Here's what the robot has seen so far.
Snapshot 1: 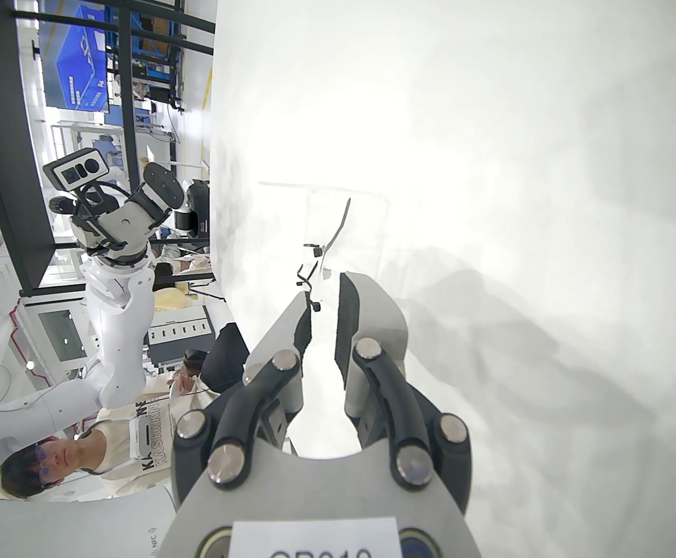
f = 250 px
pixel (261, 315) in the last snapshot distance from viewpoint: 34.8 cm
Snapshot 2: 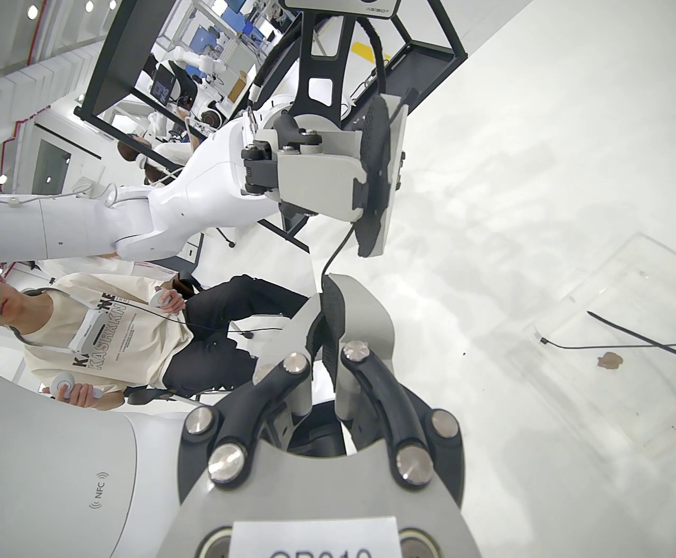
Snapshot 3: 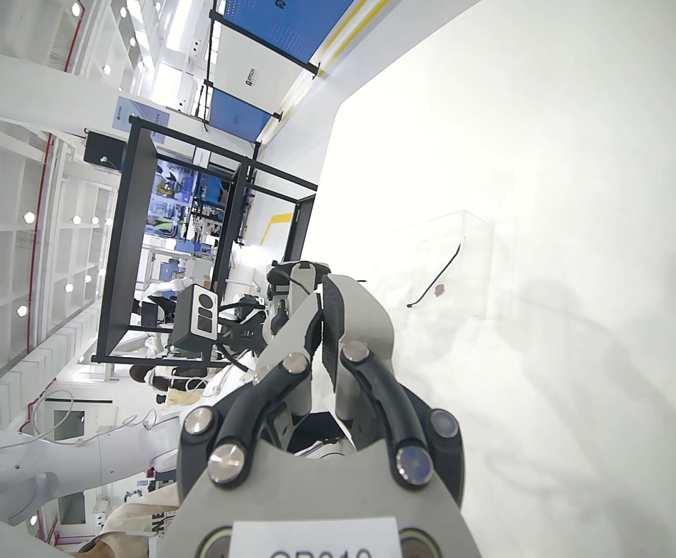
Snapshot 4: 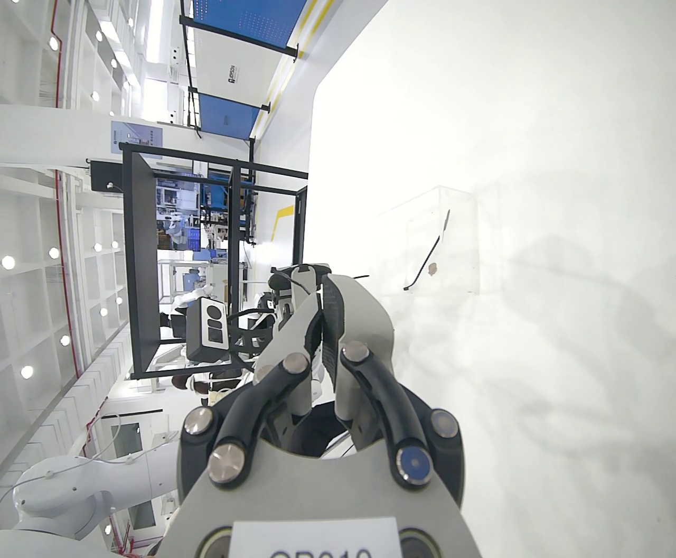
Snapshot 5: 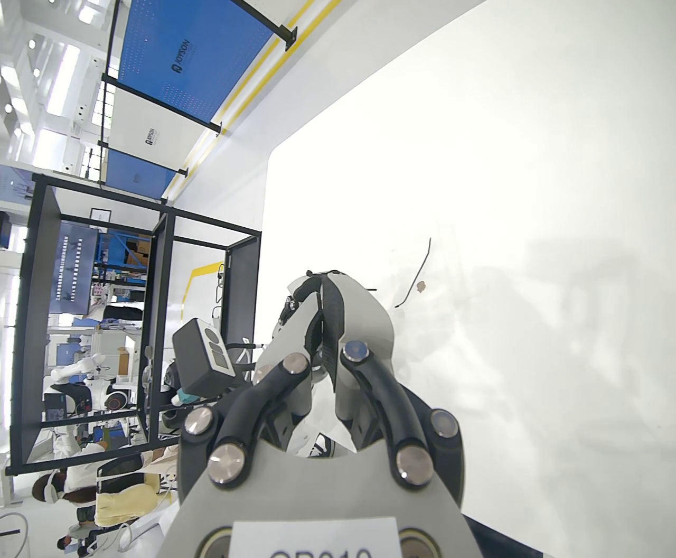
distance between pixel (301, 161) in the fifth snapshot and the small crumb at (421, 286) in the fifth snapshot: 41.0 cm
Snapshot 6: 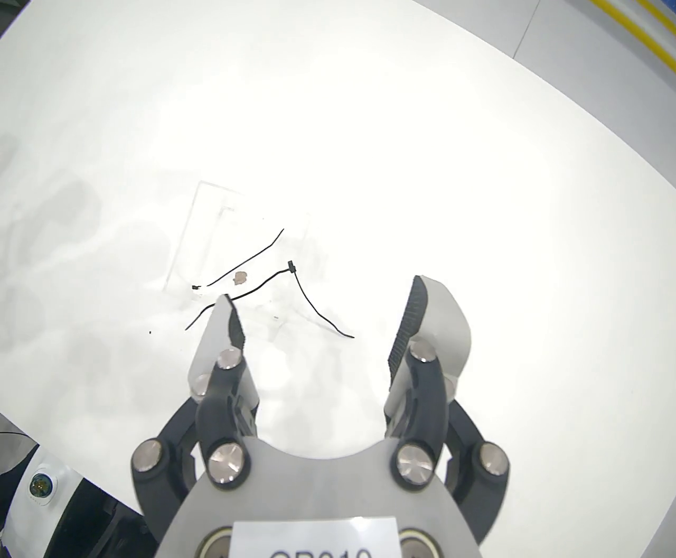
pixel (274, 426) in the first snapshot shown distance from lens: 7.6 cm
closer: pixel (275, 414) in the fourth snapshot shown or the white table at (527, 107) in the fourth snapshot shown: pixel (275, 414) in the fourth snapshot shown
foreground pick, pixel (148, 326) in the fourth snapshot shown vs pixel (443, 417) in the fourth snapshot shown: pixel (443, 417) in the fourth snapshot shown
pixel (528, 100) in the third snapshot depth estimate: 22.1 cm
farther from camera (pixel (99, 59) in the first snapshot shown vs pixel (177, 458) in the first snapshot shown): pixel (99, 59) in the first snapshot shown
